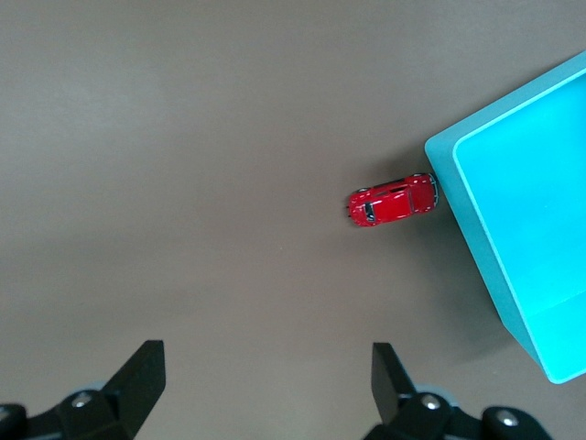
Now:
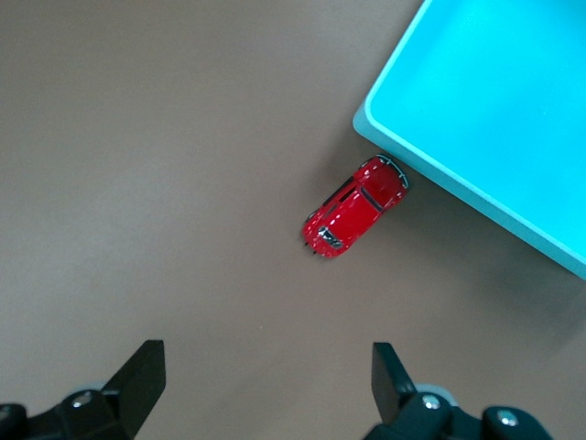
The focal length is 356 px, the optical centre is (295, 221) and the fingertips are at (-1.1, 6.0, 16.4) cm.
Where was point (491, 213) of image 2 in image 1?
[479, 251]
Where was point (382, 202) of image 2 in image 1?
[415, 207]
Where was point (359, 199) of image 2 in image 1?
[402, 197]
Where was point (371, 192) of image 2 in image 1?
[413, 196]
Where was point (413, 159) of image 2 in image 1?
[458, 192]
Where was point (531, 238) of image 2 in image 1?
[493, 281]
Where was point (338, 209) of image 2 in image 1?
[385, 196]
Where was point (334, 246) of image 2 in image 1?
[366, 219]
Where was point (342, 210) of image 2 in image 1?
[387, 198]
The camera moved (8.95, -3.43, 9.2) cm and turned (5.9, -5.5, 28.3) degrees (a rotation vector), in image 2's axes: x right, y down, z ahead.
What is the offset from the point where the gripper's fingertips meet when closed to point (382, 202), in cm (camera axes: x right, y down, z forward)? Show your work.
Match in image 1: (415, 207)
Lens distortion: small
Without the rotation = (415, 207) rotated by (-5.9, 5.5, -28.3) degrees = (439, 177)
Disparity in x = 439 - 382 = 57 px
Pixels from centre = 439 - 295 = 144 px
Depth = (focal length * move right - pixels from centre * move ahead) / disparity = (356 * 8.95 - 144 * 9.2) / 57 = (3186.2 - 1324.8) / 57 = 1861.4 / 57 = 32.7 cm
Right of the camera = (x - centre x) * depth / focal length = (382 - 295) * 32.7 / 356 = 8.0 cm
Down from the camera = (y - centre y) * depth / focal length = (202 - 221) * 32.7 / 356 = -1.7 cm
From the fingertips = (right, down, depth) - fingertips = (8.0, -1.7, 32.7) - (-1.1, 6.0, 16.4) = (9.1, -7.7, 16.3) cm
Between the fingers? no
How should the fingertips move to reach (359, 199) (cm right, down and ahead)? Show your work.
Match in image 1: (402, 197)
Lens distortion: small
Without the rotation = (402, 197) rotated by (-5.9, 5.5, -28.3) degrees = (422, 175)
Disparity in x = 422 - 359 = 63 px
Pixels from centre = 422 - 295 = 127 px
Depth = (focal length * move right - pixels from centre * move ahead) / disparity = (356 * 8.95 - 127 * 9.2) / 63 = (3186.2 - 1168.4) / 63 = 2017.8 / 63 = 32.0 cm
Right of the camera = (x - centre x) * depth / focal length = (359 - 295) * 32.0 / 356 = 5.8 cm
Down from the camera = (y - centre y) * depth / focal length = (199 - 221) * 32.0 / 356 = -2.0 cm
From the fingertips = (right, down, depth) - fingertips = (5.8, -2.0, 32.0) - (-1.1, 6.0, 16.4) = (6.9, -8.0, 15.6) cm
Between the fingers? no
